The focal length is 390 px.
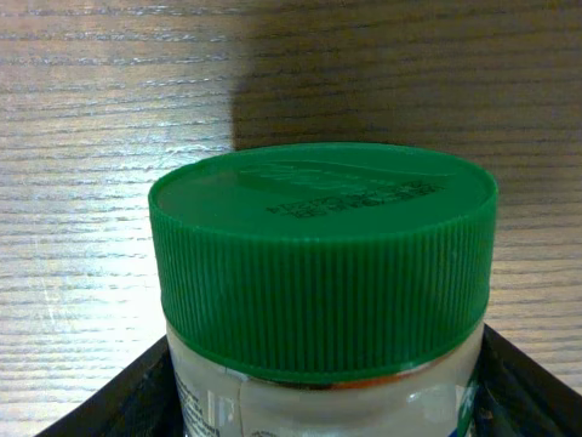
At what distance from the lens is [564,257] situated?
0.388 ft

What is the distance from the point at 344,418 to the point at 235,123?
7.7 centimetres

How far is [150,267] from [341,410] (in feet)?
0.269

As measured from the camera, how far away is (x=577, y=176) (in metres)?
0.109

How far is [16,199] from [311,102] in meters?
0.090

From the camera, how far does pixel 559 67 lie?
99 mm

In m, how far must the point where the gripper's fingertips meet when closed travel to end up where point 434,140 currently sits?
0.067

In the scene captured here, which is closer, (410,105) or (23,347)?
(410,105)

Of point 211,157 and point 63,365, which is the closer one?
point 211,157

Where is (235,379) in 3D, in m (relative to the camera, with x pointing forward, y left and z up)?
(0.065, 0.009, -0.026)

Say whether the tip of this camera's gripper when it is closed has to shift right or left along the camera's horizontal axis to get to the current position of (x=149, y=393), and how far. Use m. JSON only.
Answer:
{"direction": "left", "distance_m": 0.032}

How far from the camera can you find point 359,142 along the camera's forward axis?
10.8cm

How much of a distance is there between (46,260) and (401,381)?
0.113m

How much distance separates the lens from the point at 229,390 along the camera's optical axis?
6.7 centimetres

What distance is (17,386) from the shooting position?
143 millimetres

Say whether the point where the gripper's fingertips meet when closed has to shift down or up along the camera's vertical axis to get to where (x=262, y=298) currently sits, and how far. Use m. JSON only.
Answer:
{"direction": "up", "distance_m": 0.022}

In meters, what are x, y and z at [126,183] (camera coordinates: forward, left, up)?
(0.115, 0.047, 0.010)

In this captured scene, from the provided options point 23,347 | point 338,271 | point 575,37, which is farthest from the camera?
point 23,347

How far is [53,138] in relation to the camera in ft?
0.367

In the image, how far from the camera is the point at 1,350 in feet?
0.452

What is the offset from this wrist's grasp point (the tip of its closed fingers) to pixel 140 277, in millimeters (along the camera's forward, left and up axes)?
(31, 53, 16)

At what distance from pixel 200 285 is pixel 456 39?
0.087 meters

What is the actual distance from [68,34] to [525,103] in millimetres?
121

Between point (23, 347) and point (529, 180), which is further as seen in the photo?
point (23, 347)

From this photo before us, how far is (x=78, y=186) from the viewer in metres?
0.116

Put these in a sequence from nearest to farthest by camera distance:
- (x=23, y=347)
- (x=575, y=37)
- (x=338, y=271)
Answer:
(x=338, y=271) → (x=575, y=37) → (x=23, y=347)

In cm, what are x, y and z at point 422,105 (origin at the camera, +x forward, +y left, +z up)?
(10.4, -3.6, 3.1)
